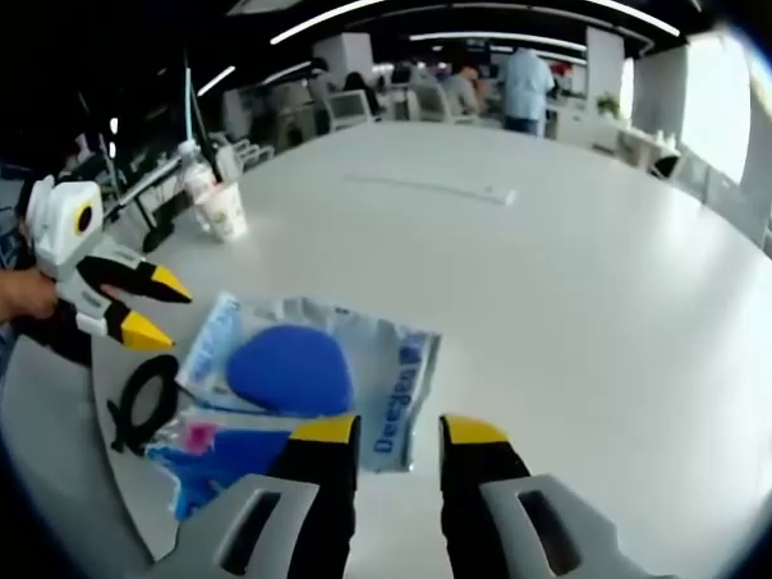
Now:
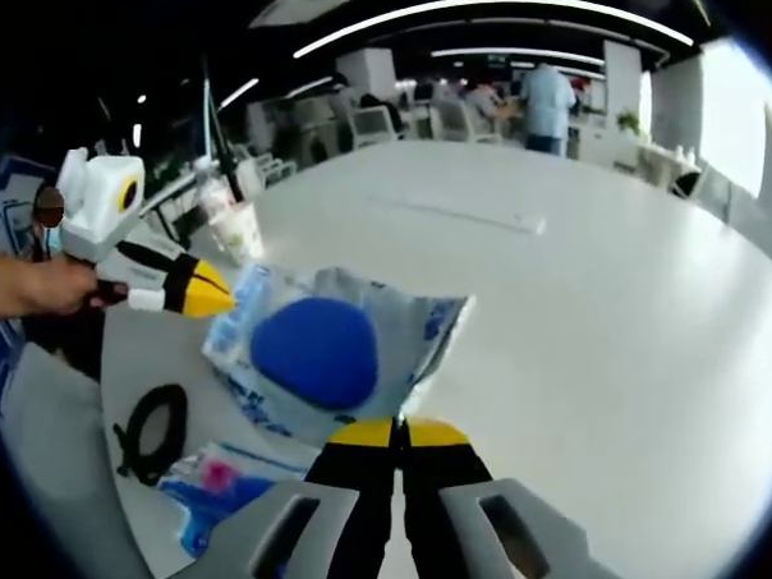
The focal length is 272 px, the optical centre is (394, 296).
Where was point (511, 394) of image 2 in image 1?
[483, 338]
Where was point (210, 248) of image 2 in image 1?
[193, 229]
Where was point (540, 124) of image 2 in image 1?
[516, 107]
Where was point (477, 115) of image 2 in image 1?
[455, 98]
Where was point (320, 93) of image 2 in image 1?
[297, 79]
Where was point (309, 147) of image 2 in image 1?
[286, 132]
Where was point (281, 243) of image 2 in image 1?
[262, 223]
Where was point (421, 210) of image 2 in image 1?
[396, 183]
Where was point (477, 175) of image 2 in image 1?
[451, 152]
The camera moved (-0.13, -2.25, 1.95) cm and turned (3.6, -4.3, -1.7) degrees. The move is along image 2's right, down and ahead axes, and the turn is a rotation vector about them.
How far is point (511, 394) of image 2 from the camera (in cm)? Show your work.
Same point in image 1: (483, 338)
Lens distortion: too large to triangulate
Depth ≈ 17.0 cm
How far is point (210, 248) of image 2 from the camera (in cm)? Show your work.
Same point in image 1: (193, 229)
Lens distortion: too large to triangulate
Depth ≈ 45.1 cm
